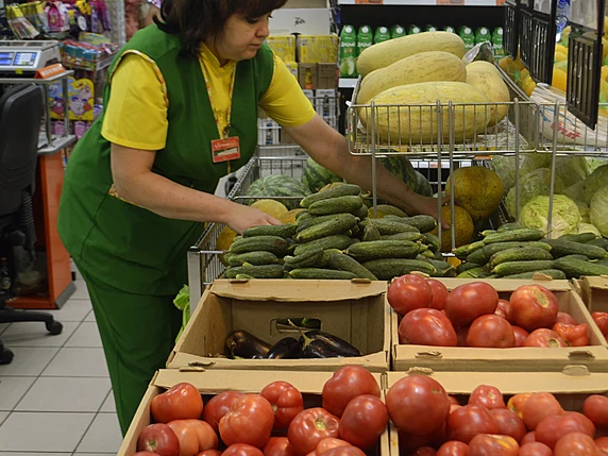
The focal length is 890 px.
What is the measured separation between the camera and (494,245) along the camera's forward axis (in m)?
2.30

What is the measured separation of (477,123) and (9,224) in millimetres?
2776

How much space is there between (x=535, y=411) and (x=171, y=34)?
1432 millimetres

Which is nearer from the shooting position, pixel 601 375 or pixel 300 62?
pixel 601 375

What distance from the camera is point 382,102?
2453 mm

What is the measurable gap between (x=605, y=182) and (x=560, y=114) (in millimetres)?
255

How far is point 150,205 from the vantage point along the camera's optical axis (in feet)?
7.87

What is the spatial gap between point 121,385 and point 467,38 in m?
4.07

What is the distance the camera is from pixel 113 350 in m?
2.77

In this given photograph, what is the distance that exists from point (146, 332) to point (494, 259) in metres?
1.11

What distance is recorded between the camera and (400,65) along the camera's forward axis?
2660mm

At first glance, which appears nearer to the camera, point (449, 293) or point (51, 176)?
point (449, 293)

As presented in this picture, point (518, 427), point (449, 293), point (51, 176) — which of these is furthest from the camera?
point (51, 176)

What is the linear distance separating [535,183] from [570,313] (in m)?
0.70

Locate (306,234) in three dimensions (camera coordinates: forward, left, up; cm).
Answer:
(227, -1, -2)

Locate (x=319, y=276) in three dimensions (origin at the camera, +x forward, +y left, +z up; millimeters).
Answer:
(2234, -39, -123)

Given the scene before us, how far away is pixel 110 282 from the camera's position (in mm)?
2664

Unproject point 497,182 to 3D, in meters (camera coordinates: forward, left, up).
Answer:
(2.71, -0.59, 0.14)

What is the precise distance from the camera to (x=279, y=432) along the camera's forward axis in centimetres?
166

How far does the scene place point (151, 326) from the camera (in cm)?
275

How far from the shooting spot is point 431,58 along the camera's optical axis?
263 cm

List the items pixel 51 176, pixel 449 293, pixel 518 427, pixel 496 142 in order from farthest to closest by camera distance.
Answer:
pixel 51 176
pixel 496 142
pixel 449 293
pixel 518 427

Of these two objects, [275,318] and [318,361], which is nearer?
[318,361]
